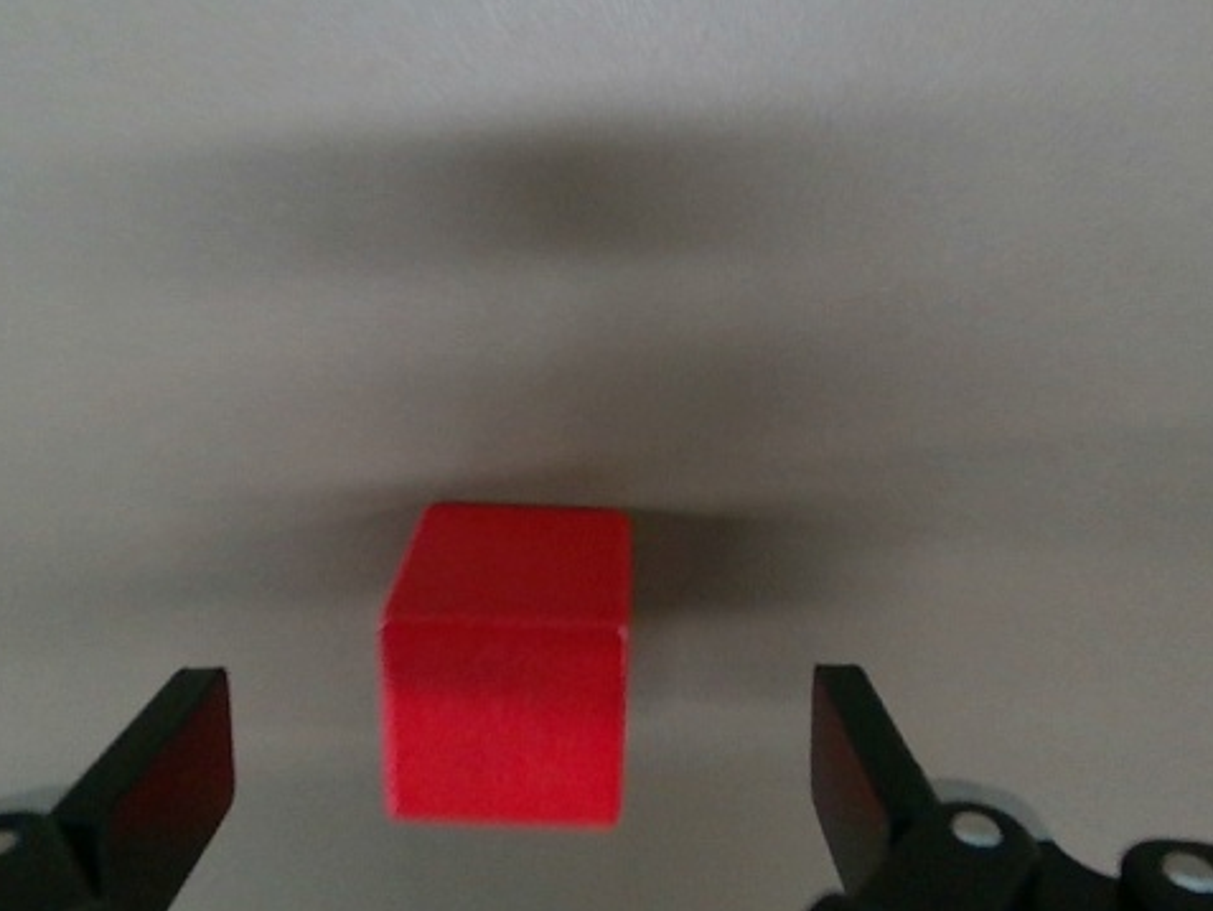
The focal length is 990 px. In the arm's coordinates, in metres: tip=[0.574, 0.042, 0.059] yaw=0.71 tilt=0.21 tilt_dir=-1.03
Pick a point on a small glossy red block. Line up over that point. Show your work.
Small glossy red block: at (507, 611)
Where the gripper would land: (552, 487)
Gap right in the picture ≈ -0.007 m
Gap up in the picture ≈ -0.005 m
Picture right, in the arm's axes = (cos(yaw), sin(yaw)) = (cos(0.71), sin(0.71)) = (0.758, 0.652)
Picture up, in the arm's axes = (-sin(yaw), cos(yaw)) = (-0.652, 0.758)
Move = gap right × picture right + gap up × picture up = -0.007 × (0.758, 0.652) + (-0.005) × (-0.652, 0.758) = (-0.002, -0.008) m
Target = tip + move = (0.574, 0.042) + (-0.002, -0.008) = (0.572, 0.034) m
Length of the move = √((-0.002)² + (-0.008)²) = 0.008 m
Lined up before the move (within 0.02 m)? 0.008 < 0.02, so yes
